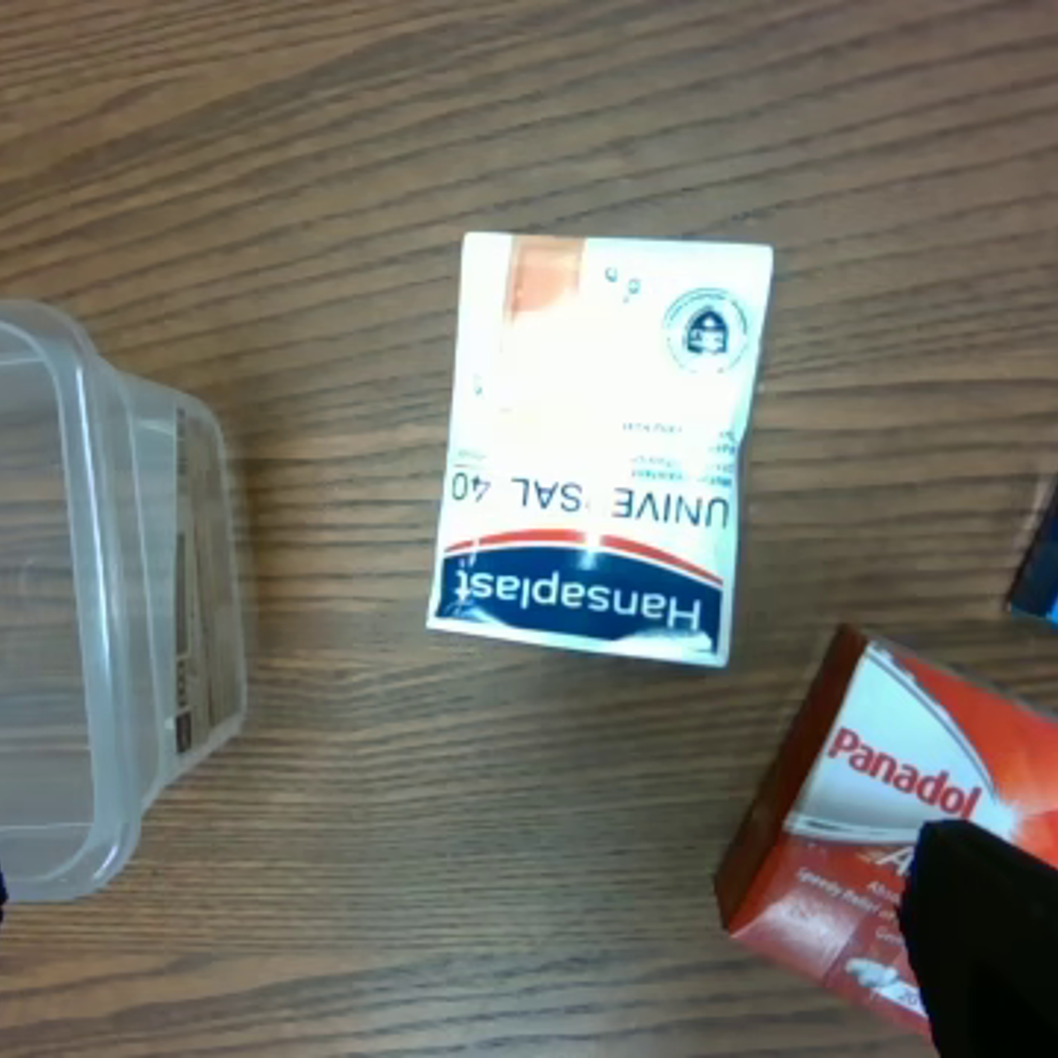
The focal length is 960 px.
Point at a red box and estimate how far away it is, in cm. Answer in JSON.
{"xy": [912, 750], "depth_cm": 23.9}
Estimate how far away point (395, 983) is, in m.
0.298
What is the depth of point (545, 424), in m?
0.246
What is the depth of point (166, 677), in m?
0.230
